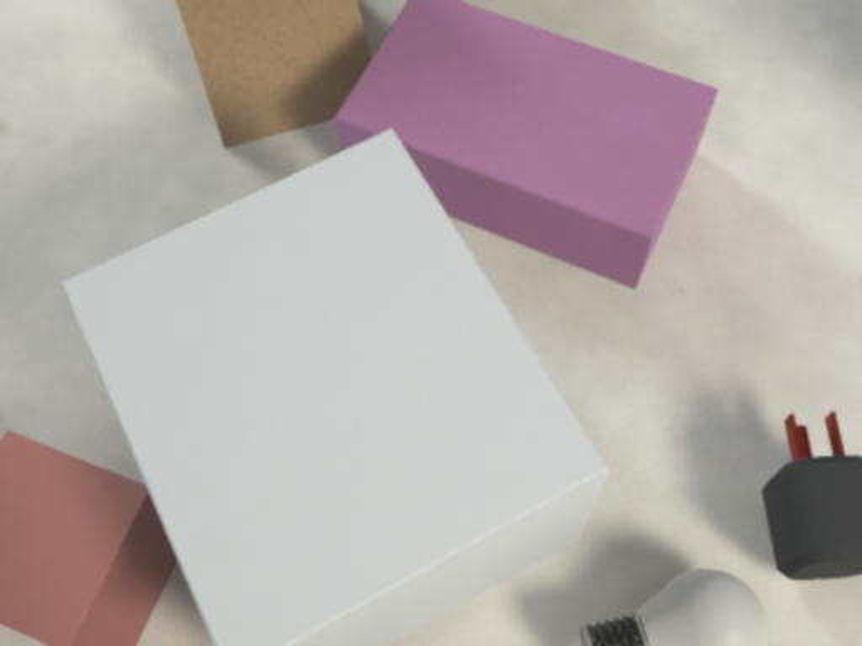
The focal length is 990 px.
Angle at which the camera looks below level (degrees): 65 deg
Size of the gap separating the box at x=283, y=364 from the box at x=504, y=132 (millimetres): 21 mm
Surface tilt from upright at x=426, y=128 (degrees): 90 deg
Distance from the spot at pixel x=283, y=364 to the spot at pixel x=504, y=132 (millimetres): 128 mm
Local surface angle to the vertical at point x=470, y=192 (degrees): 0 deg
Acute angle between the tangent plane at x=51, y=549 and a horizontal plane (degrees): 0 deg
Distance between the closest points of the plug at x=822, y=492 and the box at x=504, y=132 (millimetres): 69 mm
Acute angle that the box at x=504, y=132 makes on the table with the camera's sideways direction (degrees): 26 deg
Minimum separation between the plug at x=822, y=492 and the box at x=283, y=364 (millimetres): 58 mm
